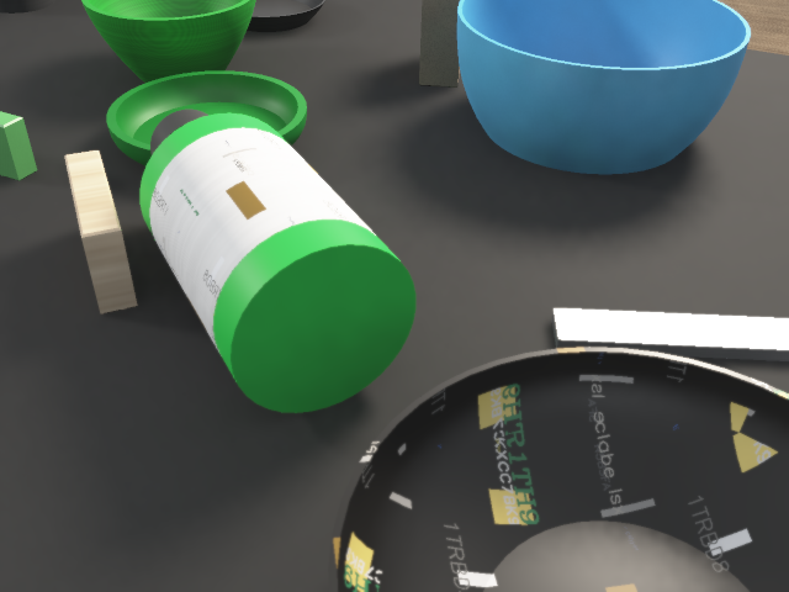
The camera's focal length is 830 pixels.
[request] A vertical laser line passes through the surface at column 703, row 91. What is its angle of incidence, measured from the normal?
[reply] ~86°
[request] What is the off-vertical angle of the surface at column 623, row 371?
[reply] ~14°
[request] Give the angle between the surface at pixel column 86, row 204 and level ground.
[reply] ~0°
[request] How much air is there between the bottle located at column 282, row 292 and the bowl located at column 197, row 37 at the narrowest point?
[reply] ~10.6 cm
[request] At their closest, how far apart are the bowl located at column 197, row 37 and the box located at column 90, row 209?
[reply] ~11.8 cm
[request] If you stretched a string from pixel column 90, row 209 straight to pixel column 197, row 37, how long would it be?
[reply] ~17.1 cm
